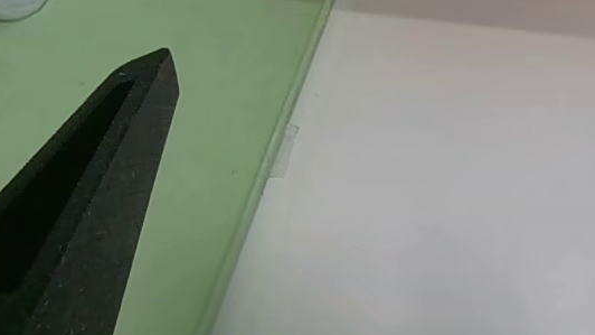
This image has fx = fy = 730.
Is the separation between the spot at pixel (576, 145) and the camera under 200 mm? Reply YES or NO. -> NO
What is the Euclidean distance between the spot at pixel (584, 208) and the spot at pixel (166, 234)? -> approx 183 mm
I need to know which is nearer the camera, the spot at pixel (550, 291) or the spot at pixel (16, 75). -> the spot at pixel (550, 291)
distance from camera to the spot at pixel (290, 319)? -> It's roughly 296 mm from the lens.
Quick one: depth of the spot at pixel (206, 300)? -> Maybe 303 mm.
How far does the spot at pixel (576, 145) sit from the spot at pixel (206, 300)? -> Approximately 181 mm.
i need the depth for the spot at pixel (166, 234) -> That's 326 mm.
